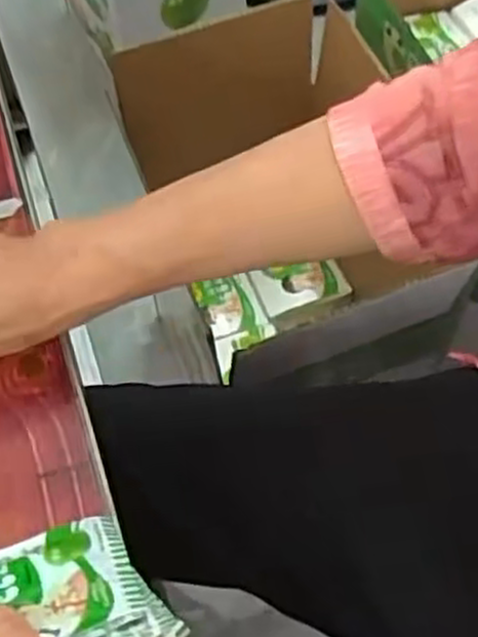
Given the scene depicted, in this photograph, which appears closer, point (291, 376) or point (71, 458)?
point (71, 458)

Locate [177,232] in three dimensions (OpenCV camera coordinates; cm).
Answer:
(-3.0, -4.2, 39.3)

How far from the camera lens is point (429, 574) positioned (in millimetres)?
436

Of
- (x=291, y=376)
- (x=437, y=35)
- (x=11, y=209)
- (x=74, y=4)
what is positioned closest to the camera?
(x=11, y=209)

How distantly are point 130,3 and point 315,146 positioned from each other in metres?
0.90

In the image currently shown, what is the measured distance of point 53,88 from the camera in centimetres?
135.4

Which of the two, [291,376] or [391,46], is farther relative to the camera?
[391,46]

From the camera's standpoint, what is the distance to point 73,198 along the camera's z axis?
1321mm

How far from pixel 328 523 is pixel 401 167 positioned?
0.20m

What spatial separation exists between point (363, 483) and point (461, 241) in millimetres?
142

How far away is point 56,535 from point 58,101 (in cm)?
110.7

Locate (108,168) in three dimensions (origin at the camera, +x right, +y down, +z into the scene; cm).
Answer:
(-22.4, -25.7, 137.0)

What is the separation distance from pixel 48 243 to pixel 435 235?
0.614 feet

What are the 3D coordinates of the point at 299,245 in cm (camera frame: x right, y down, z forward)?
(2.9, -3.5, 39.5)

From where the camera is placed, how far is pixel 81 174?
1343 millimetres

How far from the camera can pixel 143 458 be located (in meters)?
0.46

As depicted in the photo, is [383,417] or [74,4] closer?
[383,417]

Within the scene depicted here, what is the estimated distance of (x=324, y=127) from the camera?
389 millimetres

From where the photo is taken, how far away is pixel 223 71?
31.32 inches

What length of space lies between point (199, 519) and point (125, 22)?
0.93m

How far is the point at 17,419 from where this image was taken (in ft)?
1.39

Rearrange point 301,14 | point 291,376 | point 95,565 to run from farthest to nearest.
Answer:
1. point 301,14
2. point 291,376
3. point 95,565

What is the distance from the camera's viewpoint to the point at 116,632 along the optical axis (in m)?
0.33
